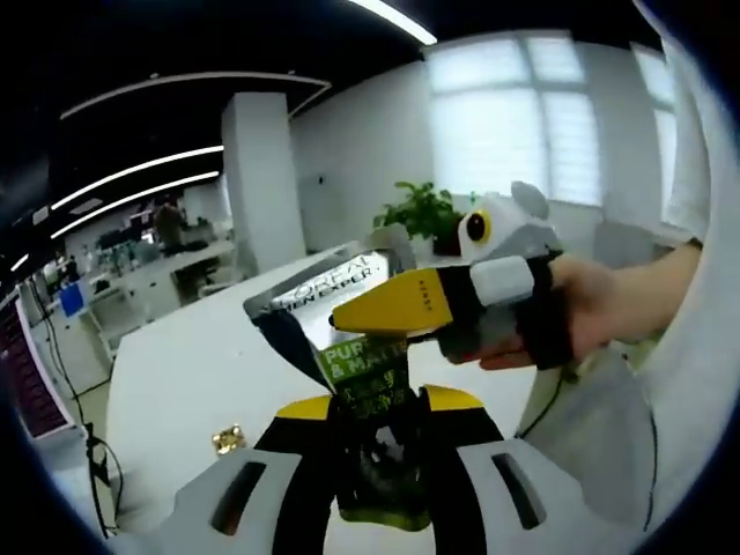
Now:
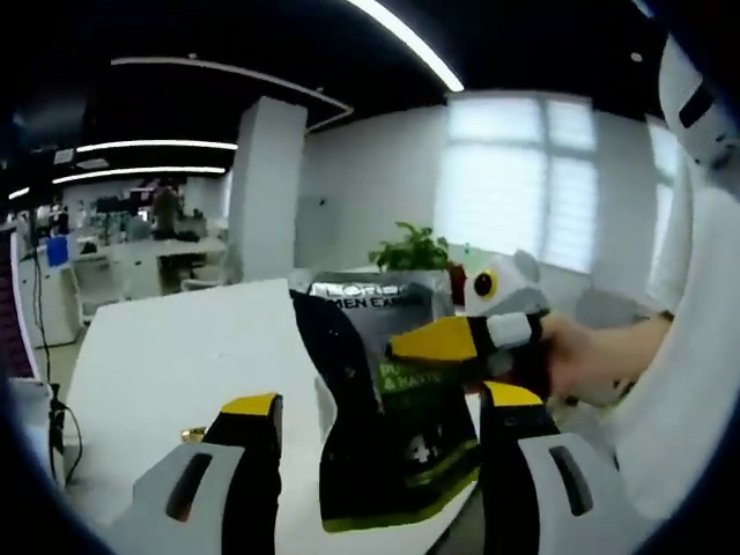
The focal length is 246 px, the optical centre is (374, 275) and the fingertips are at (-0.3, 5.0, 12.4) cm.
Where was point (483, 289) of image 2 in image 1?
[477, 233]
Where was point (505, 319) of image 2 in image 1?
[495, 267]
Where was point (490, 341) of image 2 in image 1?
[476, 299]
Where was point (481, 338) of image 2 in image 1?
[463, 295]
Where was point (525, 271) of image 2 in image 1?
[525, 204]
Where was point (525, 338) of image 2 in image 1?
[526, 290]
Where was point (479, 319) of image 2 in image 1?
[458, 270]
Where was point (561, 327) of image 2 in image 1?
[576, 271]
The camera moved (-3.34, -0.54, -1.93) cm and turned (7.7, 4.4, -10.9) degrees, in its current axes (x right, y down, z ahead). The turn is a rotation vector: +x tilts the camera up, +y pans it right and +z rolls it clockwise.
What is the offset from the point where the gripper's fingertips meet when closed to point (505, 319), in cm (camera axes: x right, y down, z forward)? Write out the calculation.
In image 1: (495, 267)
Lens distortion: too large to triangulate
Estimated depth: about 14.2 cm
Right of the camera: about 8.5 cm
Down from the camera: about 2.9 cm
Offset = (right, down, depth) - fingertips = (8.5, 2.9, 14.2) - (-0.3, 5.0, 12.4) = (8.8, -2.1, 1.8) cm
Between the fingers? no
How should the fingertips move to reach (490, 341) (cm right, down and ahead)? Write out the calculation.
In image 1: (476, 299)
Lens distortion: too large to triangulate
Estimated depth: about 13.4 cm
Right of the camera: about 7.1 cm
Down from the camera: about 4.0 cm
Offset = (right, down, depth) - fingertips = (7.1, 4.0, 13.4) - (-0.3, 5.0, 12.4) = (7.4, -1.0, 1.0) cm
Between the fingers? no
